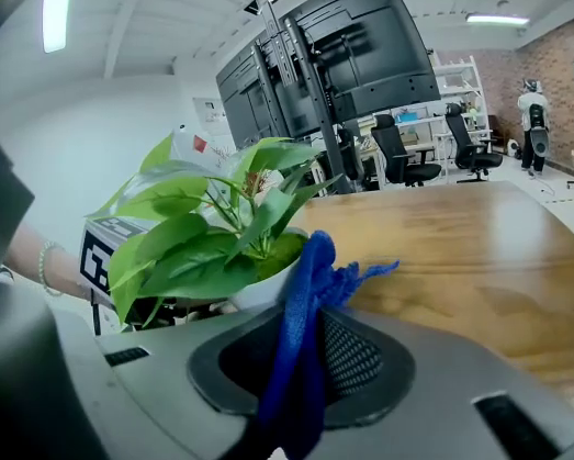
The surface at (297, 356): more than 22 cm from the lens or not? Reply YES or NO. NO.
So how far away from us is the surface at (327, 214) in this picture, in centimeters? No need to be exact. 41 cm or so.
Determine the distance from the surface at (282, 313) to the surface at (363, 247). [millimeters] Best guess: 185 mm.
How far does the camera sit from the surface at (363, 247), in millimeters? 234 mm.
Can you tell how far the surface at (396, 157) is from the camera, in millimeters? The camera is 1420 mm from the surface at (396, 157).
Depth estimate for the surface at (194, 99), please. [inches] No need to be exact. Its depth is about 63 in.
